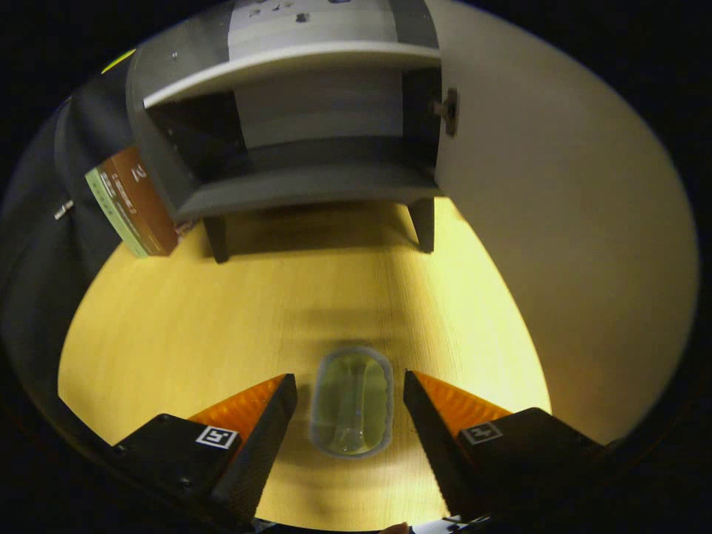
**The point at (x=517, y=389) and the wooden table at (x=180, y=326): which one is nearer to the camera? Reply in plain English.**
Of the point at (x=517, y=389) and the wooden table at (x=180, y=326), the shallower in depth is the point at (x=517, y=389).

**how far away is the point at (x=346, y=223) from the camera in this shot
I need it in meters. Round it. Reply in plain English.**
Measured from the camera, the point at (x=346, y=223) is 0.39 meters away.

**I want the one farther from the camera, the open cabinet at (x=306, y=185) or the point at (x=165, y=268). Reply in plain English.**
Comparing the open cabinet at (x=306, y=185) with the point at (x=165, y=268), the object at greater depth is the point at (x=165, y=268).

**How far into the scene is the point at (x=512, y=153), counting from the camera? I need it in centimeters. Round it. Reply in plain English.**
The point at (x=512, y=153) is at a depth of 11 centimeters.

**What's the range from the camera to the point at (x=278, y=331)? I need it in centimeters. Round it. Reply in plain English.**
Looking through the camera, the point at (x=278, y=331) is about 26 centimeters away.

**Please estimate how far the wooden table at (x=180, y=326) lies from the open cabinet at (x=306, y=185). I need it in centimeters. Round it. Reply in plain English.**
The vector from the wooden table at (x=180, y=326) to the open cabinet at (x=306, y=185) has a length of 27 centimeters.

